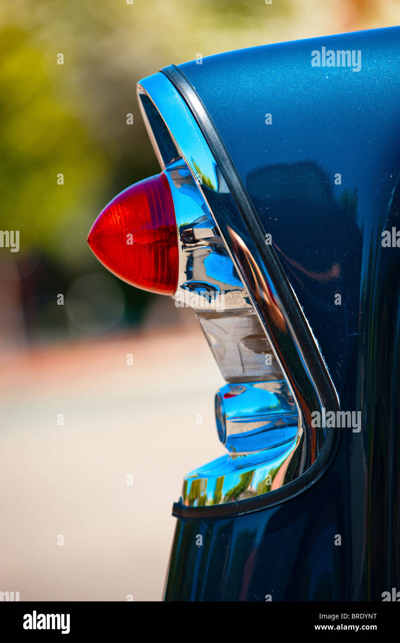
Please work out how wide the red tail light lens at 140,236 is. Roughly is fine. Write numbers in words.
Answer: Nine centimetres.
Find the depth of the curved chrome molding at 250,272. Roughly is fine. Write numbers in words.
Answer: Seventy-two centimetres.
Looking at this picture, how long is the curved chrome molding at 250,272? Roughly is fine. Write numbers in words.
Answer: Thirty-three centimetres.
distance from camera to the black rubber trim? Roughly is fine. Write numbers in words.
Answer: Seventy-two centimetres.
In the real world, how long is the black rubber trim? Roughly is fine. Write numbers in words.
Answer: Thirty-five centimetres.
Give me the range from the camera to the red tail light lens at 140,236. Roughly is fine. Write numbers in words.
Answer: Seventy-seven centimetres.
